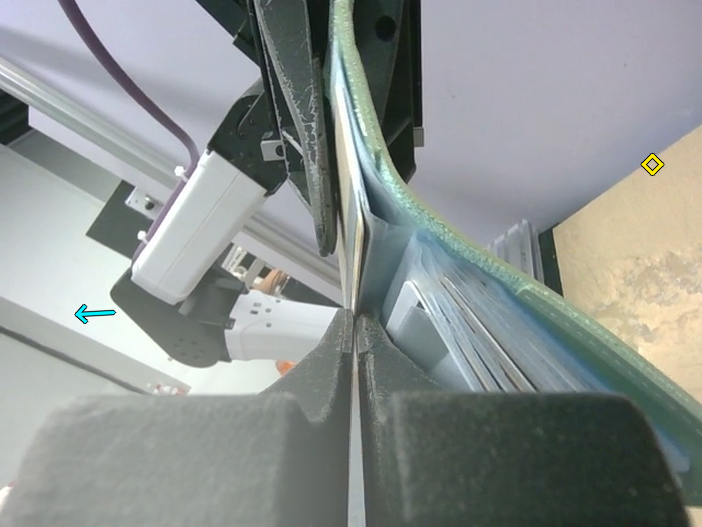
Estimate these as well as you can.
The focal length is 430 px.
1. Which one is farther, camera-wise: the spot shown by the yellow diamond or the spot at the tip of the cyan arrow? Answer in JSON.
{"value": "spot at the tip of the cyan arrow"}
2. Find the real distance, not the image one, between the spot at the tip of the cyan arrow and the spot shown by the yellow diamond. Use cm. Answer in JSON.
{"value_cm": 282}
